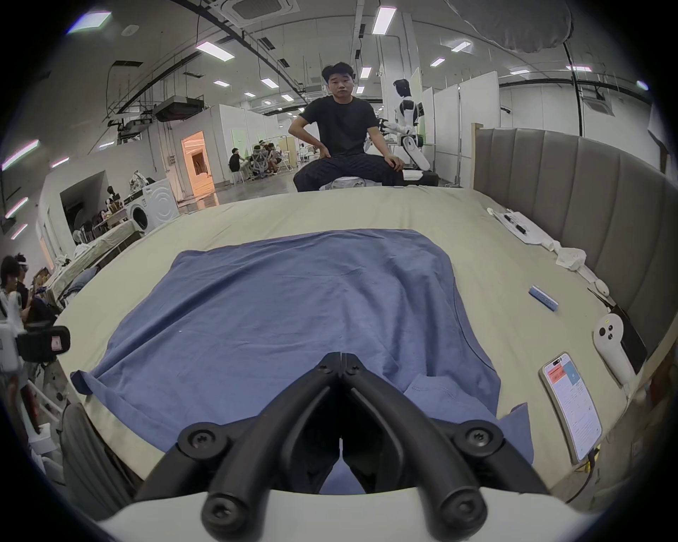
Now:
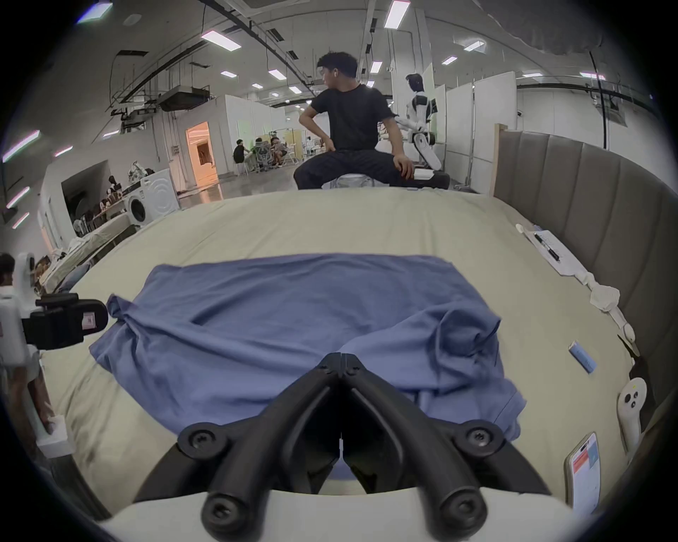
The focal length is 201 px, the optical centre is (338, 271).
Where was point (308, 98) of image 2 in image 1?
[300, 105]
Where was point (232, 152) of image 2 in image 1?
[227, 160]
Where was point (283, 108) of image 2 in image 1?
[275, 116]
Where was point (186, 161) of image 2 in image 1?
[182, 171]
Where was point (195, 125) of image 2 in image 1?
[191, 135]
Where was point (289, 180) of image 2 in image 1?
[286, 186]
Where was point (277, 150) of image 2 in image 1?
[271, 158]
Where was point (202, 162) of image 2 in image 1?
[198, 172]
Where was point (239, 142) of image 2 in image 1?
[235, 150]
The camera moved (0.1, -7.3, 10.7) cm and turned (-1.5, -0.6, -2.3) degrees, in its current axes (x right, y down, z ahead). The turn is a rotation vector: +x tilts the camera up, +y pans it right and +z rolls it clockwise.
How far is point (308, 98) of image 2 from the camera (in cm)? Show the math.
Same point in image 1: (300, 105)
Lens distortion: too large to triangulate
Depth ~ 539.5 cm
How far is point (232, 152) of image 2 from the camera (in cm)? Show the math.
Same point in image 1: (227, 160)
Lens distortion: too large to triangulate
Depth ~ 529.7 cm
